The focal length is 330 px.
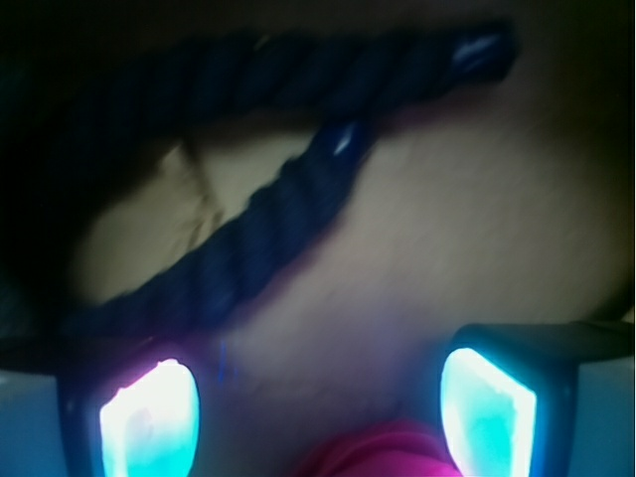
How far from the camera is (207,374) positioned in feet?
0.276

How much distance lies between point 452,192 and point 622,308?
0.184 feet

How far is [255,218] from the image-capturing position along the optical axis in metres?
0.071

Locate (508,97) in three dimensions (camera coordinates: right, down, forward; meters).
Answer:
(0.052, -0.036, 0.078)

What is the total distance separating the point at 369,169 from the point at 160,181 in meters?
0.056

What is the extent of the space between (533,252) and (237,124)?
8.4 cm

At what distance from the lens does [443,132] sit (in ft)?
0.275

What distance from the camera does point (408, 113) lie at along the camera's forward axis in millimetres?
84

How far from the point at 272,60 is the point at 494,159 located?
60 mm

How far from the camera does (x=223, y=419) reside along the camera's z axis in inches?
3.26

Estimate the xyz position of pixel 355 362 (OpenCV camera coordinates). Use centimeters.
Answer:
(1.3, 3.0, 8.2)

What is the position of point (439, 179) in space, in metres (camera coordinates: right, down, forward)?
(0.035, -0.017, 0.084)

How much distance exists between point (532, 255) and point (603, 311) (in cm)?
2.5

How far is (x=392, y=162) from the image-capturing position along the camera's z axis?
8.5 cm

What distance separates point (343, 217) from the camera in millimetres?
85

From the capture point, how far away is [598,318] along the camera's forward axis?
79mm

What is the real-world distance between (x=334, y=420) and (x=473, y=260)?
0.054 m

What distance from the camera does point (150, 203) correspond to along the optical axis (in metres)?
0.087
